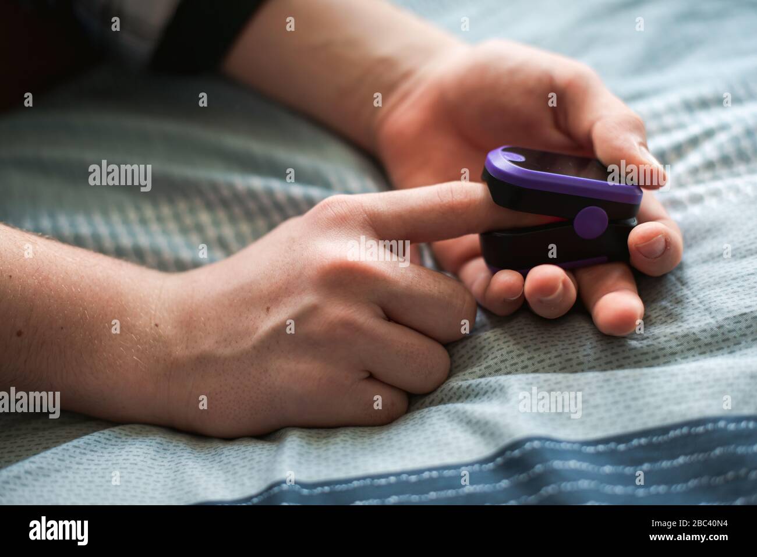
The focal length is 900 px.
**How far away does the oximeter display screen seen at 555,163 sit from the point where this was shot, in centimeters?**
Around 33.4 centimeters

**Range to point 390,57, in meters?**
Around 0.453 meters

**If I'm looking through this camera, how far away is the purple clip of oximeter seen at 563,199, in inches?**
Around 12.6 inches

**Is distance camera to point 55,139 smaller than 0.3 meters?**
No

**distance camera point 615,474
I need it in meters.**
Around 0.281 meters

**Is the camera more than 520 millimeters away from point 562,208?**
No

